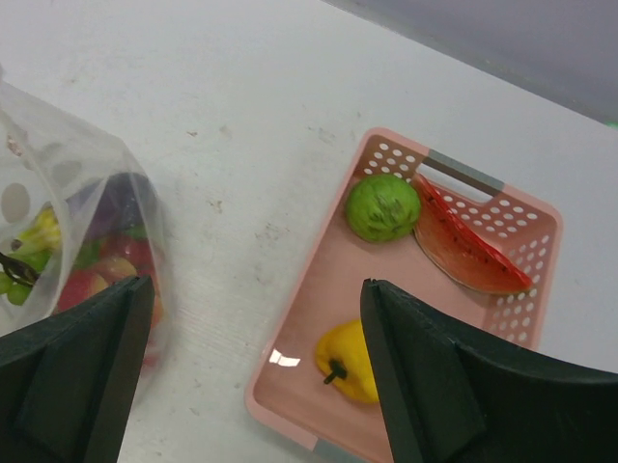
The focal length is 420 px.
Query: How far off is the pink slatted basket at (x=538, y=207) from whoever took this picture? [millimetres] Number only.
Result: 400
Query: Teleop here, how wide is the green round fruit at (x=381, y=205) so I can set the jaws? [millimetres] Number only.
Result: 72
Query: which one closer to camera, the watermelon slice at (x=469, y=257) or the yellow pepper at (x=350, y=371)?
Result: yellow pepper
